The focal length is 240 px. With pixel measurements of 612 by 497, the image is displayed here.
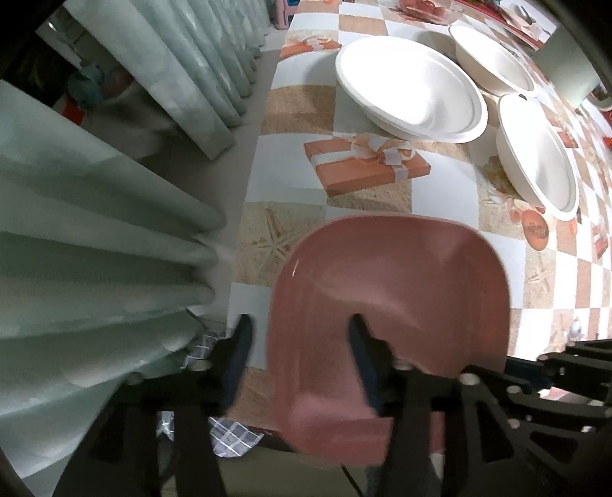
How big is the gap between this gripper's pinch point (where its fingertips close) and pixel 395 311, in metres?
0.086

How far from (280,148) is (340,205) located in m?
0.079

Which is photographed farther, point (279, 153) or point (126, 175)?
point (126, 175)

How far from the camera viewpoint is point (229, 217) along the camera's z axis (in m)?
0.828

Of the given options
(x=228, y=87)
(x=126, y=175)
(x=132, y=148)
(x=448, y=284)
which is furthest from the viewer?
(x=132, y=148)

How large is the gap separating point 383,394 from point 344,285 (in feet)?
0.354

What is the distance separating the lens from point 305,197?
19.7 centimetres

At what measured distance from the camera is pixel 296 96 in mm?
205

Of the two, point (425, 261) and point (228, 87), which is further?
point (228, 87)

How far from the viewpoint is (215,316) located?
0.810 m

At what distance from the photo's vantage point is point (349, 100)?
19.9cm

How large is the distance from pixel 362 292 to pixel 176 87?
0.665m

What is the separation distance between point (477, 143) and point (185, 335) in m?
0.848

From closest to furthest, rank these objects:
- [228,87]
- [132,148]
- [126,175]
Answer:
1. [126,175]
2. [228,87]
3. [132,148]

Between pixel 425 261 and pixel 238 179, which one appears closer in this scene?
pixel 425 261

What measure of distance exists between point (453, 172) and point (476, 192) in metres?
0.032

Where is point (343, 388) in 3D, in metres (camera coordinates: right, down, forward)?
(0.034, 0.106, 0.169)

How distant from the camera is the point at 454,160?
7.13 inches

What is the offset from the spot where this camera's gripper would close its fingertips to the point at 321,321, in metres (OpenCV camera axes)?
(0.015, 0.014, 0.047)

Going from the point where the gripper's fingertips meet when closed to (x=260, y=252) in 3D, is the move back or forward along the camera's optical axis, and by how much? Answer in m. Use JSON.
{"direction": "forward", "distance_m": 0.070}

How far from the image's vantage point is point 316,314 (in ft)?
0.582

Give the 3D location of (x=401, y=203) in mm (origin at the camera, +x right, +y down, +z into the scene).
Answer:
(86, -47, 186)

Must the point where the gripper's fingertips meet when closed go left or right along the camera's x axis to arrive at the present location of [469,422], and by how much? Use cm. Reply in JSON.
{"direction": "right", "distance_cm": 5.5}

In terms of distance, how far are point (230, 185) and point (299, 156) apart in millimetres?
711

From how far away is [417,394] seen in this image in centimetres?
6.4

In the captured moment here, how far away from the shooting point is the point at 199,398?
0.217 feet

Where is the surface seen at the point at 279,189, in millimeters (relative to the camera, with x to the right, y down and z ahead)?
(-19, -61, 201)
